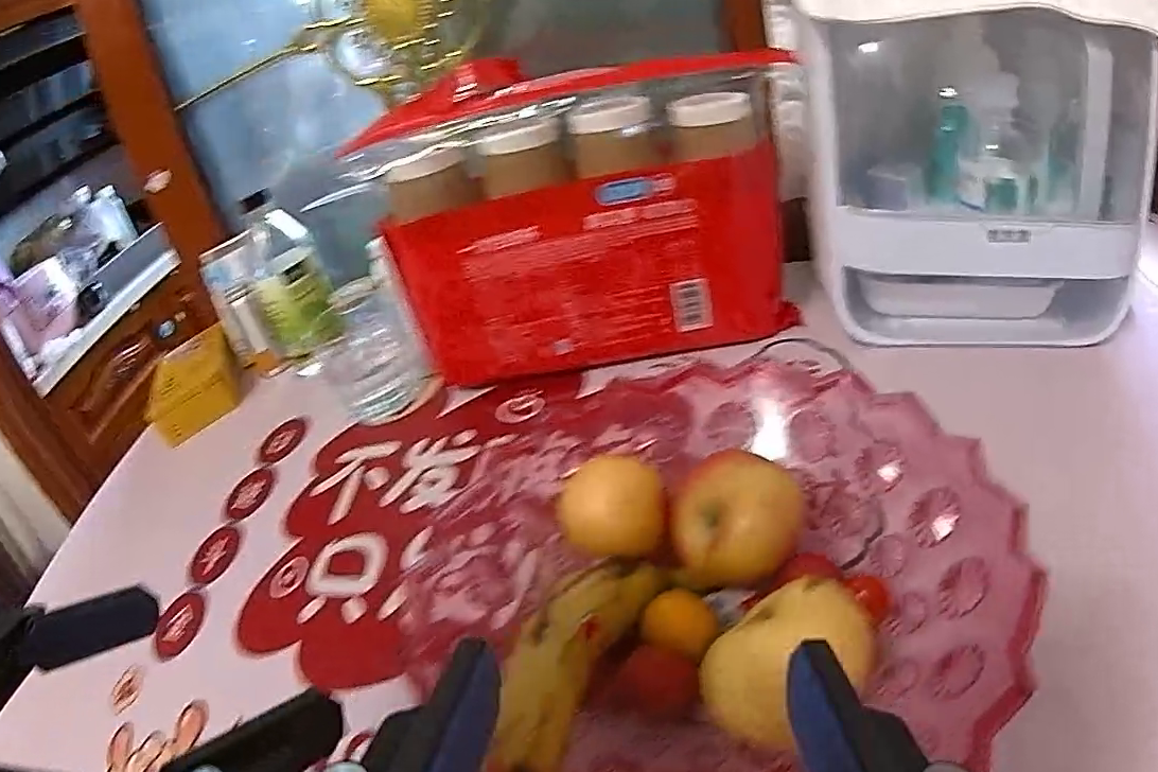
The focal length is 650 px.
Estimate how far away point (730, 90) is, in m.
0.389
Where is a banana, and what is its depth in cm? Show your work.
Location: (600, 603)
Edges: (519, 634), (589, 675)
Span in the image = sqrt((589 - 519)^2 + (675 - 634)^2) = 81 px
Real span: about 3.3 cm
Distance = focal length * real span / span in the image = 650 * 3.3 / 81 = 26.5 cm
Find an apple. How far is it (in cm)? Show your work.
Location: (742, 503)
Edges: (739, 451), (739, 585)
Span in the image = 585 - 451 = 134 px
Real span: about 6.2 cm
Distance = focal length * real span / span in the image = 650 * 6.2 / 134 = 30.1 cm
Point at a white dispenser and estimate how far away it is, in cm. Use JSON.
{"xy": [984, 86], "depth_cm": 31.7}
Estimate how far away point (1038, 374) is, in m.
0.411
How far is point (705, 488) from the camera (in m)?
0.302
